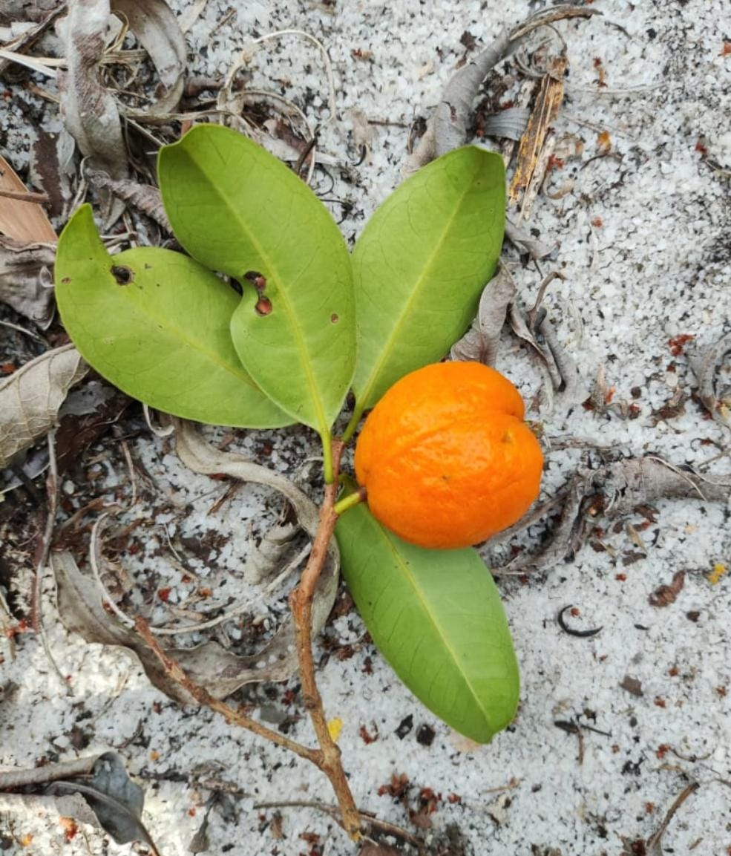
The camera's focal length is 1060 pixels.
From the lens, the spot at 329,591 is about 25.6 cm away.
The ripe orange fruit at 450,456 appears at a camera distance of 21.2 cm.
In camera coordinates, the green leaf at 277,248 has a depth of 22.8 cm.
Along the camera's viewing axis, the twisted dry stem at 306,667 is 23.0 cm out.
